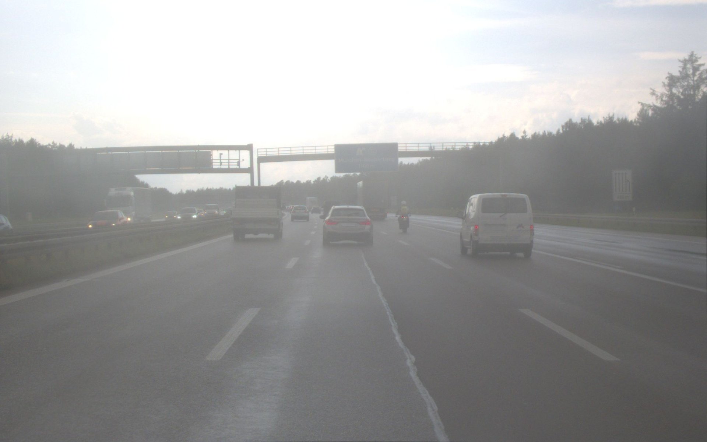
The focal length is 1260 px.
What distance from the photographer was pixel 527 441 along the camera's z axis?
8152 millimetres

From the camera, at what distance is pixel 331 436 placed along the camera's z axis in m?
8.27

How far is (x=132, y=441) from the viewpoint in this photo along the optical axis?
8186mm

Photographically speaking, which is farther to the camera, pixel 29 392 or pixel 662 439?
pixel 29 392

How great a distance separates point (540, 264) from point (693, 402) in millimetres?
24218

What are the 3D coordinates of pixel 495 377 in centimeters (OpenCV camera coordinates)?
(128, 141, 1117)

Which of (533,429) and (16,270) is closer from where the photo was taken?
(533,429)

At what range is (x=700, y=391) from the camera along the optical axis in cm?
1026

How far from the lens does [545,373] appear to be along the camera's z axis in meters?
11.4

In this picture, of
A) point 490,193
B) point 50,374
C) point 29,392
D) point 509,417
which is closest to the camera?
point 509,417

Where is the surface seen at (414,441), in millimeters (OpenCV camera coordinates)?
(407, 1435, 8089)

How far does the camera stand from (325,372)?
11.5m

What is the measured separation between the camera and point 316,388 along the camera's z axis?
1055 centimetres

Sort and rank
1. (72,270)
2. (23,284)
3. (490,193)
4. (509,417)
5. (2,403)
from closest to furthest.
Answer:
(509,417)
(2,403)
(23,284)
(72,270)
(490,193)

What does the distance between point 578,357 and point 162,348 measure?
14.4 feet

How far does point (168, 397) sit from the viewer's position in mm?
10034

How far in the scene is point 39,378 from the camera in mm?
11211

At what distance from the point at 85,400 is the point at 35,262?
17.0 meters

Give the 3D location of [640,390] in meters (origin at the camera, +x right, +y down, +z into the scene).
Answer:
(2.36, 1.41, 10.29)

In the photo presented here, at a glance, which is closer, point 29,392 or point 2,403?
point 2,403

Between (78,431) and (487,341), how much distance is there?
21.8ft

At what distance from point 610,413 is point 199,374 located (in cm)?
387

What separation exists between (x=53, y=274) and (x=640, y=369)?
16347 millimetres
